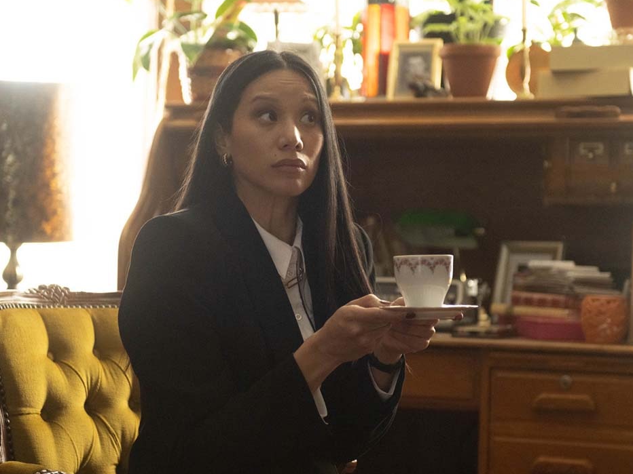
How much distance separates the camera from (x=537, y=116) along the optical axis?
104 inches

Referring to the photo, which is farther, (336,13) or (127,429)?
(336,13)

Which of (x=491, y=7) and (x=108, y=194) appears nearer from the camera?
(x=491, y=7)

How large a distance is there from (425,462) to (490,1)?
143cm

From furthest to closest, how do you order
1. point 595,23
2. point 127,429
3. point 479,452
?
point 595,23
point 479,452
point 127,429

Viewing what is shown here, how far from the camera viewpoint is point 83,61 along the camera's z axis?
3.35m

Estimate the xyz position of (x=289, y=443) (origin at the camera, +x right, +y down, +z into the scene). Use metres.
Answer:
(-0.04, 0.31, 1.50)

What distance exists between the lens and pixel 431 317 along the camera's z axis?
1430mm

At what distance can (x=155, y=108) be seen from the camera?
11.5 feet

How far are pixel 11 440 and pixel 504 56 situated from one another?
1879 mm

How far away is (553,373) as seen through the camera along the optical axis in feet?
8.05

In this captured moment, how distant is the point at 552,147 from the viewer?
2724mm

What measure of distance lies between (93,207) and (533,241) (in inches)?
53.9

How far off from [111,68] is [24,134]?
1117 mm

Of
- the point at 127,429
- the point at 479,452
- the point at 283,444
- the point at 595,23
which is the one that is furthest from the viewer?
the point at 595,23

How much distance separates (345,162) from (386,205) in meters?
0.19

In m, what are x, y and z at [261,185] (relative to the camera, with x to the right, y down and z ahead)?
(-0.09, -0.09, 1.70)

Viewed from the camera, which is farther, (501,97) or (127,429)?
(501,97)

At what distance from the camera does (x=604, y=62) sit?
8.48 feet

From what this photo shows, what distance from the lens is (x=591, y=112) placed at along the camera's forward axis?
8.47ft

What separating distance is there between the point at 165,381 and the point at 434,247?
5.20ft

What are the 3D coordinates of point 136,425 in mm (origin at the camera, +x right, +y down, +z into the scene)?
(-375, 392, 2097)

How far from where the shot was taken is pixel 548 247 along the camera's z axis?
2.90m
